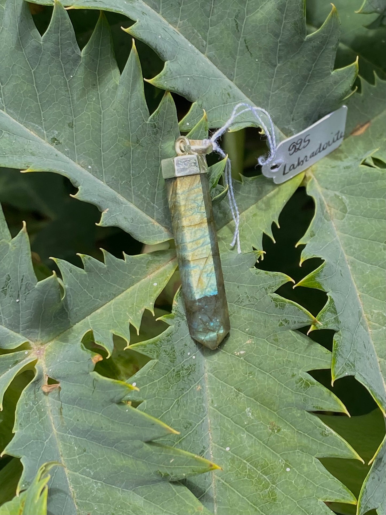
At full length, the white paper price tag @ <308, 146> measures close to 1.0 inches.
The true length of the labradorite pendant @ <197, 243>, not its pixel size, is 1.9 inches.
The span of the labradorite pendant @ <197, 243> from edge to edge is 0.4 inches.
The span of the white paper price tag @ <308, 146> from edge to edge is 0.3 inches.
